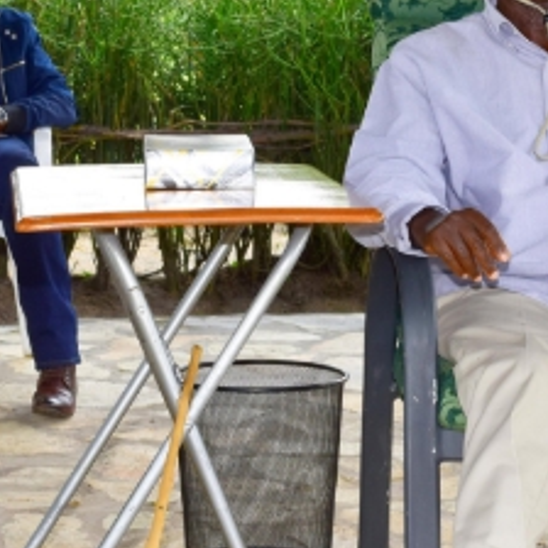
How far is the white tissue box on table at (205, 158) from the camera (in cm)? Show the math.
Opposite edges: (143, 162), (254, 162)
Real size ≈ 18.1 cm
Size in the image = 254 - 143 = 111 px
Focal length ≈ 1940 px
Distance from the camera = focal length * real size / size in the image = 1940 * 18.1 / 111 = 316.3 cm
